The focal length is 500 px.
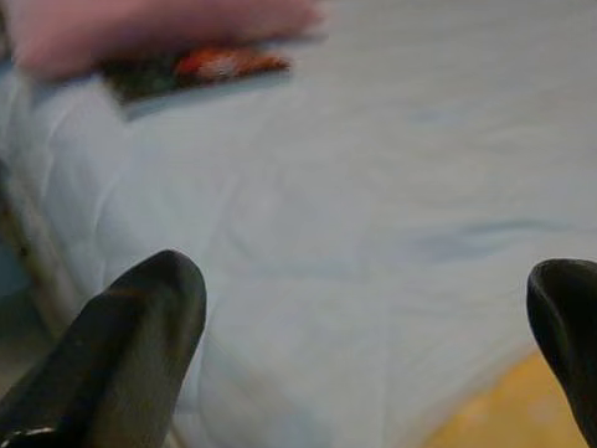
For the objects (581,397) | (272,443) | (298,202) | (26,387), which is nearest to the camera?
(26,387)

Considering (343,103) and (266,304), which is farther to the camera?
(343,103)

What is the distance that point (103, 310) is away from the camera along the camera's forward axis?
0.07 m

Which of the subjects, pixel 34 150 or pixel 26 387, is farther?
pixel 34 150

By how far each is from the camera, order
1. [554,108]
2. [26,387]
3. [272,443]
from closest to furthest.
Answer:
[26,387]
[272,443]
[554,108]

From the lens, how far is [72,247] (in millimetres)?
444

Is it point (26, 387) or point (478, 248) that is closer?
point (26, 387)

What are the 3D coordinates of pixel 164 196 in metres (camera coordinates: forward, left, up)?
(0.404, 0.105, 0.021)

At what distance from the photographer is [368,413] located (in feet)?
0.77

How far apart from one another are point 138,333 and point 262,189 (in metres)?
0.33

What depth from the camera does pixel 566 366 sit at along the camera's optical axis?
8.7 centimetres

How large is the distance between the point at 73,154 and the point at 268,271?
0.28 m

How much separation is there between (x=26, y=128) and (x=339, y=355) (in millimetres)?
497

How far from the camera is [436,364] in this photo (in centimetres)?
25.0

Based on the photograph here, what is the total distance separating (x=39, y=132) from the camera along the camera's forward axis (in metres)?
0.57

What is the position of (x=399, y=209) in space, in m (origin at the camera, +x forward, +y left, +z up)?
(0.361, -0.073, 0.011)

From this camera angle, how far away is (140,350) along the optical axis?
0.07 metres

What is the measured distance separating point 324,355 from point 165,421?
0.619 ft

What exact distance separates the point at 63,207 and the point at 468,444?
0.40 metres

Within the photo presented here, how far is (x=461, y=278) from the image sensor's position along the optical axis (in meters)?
0.30

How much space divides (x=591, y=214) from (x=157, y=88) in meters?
0.43

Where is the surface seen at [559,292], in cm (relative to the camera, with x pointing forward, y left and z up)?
(8.9, -4.8, -1.2)

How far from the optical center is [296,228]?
1.150 feet
